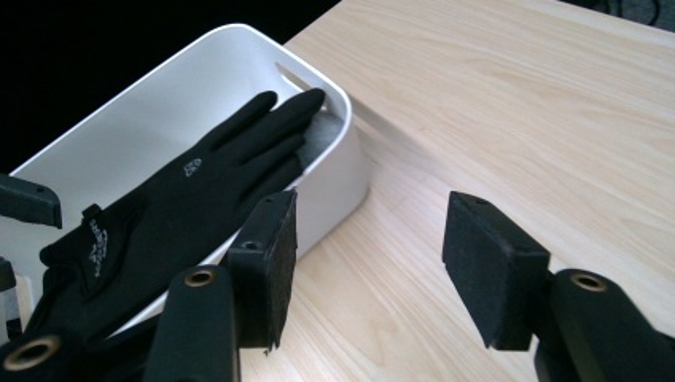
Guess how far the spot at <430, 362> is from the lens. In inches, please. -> The camera is 8.7 in from the spot at <430, 362>.
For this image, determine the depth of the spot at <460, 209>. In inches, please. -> It's about 3.7 in away.
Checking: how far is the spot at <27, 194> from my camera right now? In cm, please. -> I'd estimate 16.8 cm.
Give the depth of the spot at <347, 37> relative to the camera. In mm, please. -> It's 416 mm away.
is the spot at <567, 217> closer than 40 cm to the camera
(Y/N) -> Y.
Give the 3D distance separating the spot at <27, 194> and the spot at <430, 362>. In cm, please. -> Roughly 24.4 cm in a straight line.
